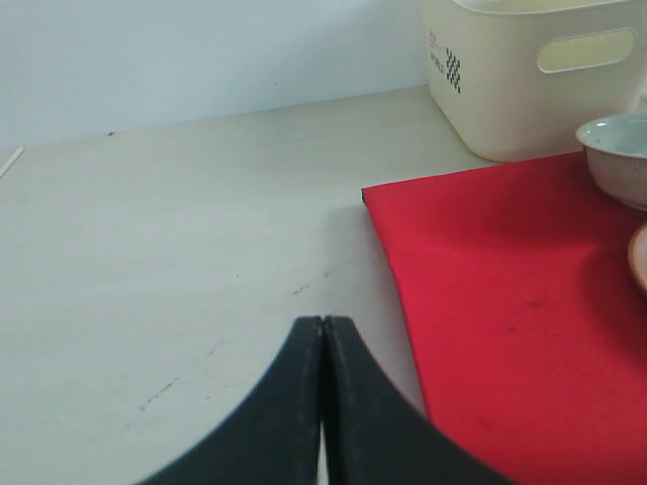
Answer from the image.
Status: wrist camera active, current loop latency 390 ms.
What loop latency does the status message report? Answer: The reported loop latency is 390 ms.
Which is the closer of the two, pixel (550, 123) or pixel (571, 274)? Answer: pixel (571, 274)
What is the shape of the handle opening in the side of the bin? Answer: Elongated with rounded ends
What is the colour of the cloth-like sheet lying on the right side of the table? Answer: Bright red
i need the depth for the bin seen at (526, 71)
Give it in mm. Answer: 415 millimeters
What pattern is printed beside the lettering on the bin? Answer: A small black checkered pattern is printed beside the lettering.
